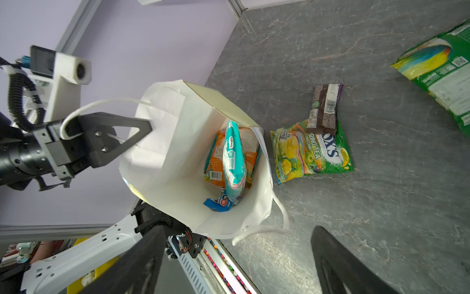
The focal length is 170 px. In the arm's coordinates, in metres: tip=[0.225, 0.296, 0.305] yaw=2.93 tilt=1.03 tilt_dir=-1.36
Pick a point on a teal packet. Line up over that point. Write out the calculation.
Teal packet: at (234, 157)
Spot straight below the gripper: (322, 225)
Offset right in the picture ≈ -0.074 m
Offset up in the picture ≈ 0.089 m
Picture right, in the arm's axes = (cos(yaw), sin(yaw)) = (cos(2.93), sin(2.93)) = (-0.978, 0.210)
Picture up, in the arm's axes = (-sin(yaw), cos(yaw)) = (-0.210, -0.978)
Move = offset right × picture right + offset up × picture up = -0.074 × (-0.978, 0.210) + 0.089 × (-0.210, -0.978) = (0.054, -0.103) m
Goal = tip + move = (0.225, 0.296) + (0.054, -0.103) = (0.279, 0.193) m
Length of the move = √(0.054² + (-0.103)²) = 0.116 m
Already lined up (within 0.02 m)? 0.116 ≥ 0.02, so no
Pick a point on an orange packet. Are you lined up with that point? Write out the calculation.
Orange packet: at (216, 157)
Spot straight below the gripper: (322, 225)
Offset right in the picture ≈ -0.159 m
Offset up in the picture ≈ 0.122 m
Picture right, in the arm's axes = (cos(yaw), sin(yaw)) = (cos(2.93), sin(2.93)) = (-0.978, 0.210)
Picture up, in the arm's axes = (-sin(yaw), cos(yaw)) = (-0.210, -0.978)
Move = offset right × picture right + offset up × picture up = -0.159 × (-0.978, 0.210) + 0.122 × (-0.210, -0.978) = (0.130, -0.153) m
Goal = tip + move = (0.225, 0.296) + (0.130, -0.153) = (0.355, 0.143) m
Length of the move = √(0.130² + (-0.153)²) = 0.201 m
Lined up (within 0.02 m)? 0.201 ≥ 0.02, so no
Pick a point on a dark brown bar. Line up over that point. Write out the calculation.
Dark brown bar: at (325, 106)
Spot straight below the gripper: (322, 225)
Offset right in the picture ≈ 0.055 m
Offset up in the picture ≈ 0.216 m
Picture right, in the arm's axes = (cos(yaw), sin(yaw)) = (cos(2.93), sin(2.93)) = (-0.978, 0.210)
Picture up, in the arm's axes = (-sin(yaw), cos(yaw)) = (-0.210, -0.978)
Move = offset right × picture right + offset up × picture up = 0.055 × (-0.978, 0.210) + 0.216 × (-0.210, -0.978) = (-0.099, -0.200) m
Goal = tip + move = (0.225, 0.296) + (-0.099, -0.200) = (0.126, 0.096) m
Length of the move = √((-0.099)² + (-0.200)²) = 0.223 m
Already lined up (within 0.02 m)? 0.223 ≥ 0.02, so no
